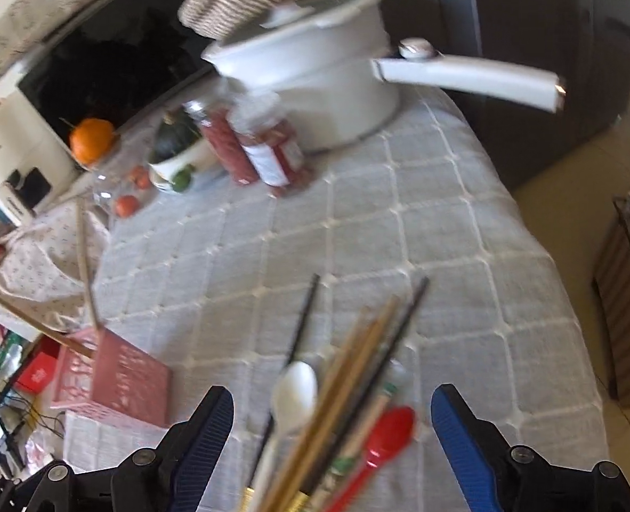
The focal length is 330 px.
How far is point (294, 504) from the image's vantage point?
18.4 cm

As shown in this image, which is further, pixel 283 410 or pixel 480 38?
pixel 480 38

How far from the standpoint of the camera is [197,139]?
43.7 centimetres

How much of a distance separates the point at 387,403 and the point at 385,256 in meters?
0.132

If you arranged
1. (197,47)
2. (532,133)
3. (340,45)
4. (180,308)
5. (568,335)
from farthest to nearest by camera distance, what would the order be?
(532,133) → (197,47) → (180,308) → (340,45) → (568,335)

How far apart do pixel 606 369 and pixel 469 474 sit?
0.567 m

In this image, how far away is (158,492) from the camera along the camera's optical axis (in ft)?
0.188

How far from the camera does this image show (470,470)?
0.215 ft

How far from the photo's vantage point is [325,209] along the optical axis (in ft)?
1.165

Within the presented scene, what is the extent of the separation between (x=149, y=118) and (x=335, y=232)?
46.9cm

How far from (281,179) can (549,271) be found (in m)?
0.289

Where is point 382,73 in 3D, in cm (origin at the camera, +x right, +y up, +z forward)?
(7.4, 21.6, 33.8)

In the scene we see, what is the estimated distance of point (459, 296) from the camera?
245mm

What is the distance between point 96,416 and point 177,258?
222mm

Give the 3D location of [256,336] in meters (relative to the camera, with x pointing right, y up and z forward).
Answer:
(-0.054, -0.073, 0.291)

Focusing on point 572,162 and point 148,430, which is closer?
point 148,430

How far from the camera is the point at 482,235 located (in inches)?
10.61

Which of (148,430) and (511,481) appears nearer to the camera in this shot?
(511,481)

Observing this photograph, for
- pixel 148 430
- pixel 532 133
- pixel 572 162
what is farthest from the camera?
pixel 572 162

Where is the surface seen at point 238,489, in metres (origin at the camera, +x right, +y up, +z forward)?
(-0.065, -0.182, 0.208)

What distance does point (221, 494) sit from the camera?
0.209 m

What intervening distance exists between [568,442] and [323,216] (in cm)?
30.8

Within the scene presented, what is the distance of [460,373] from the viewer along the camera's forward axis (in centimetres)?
20.9
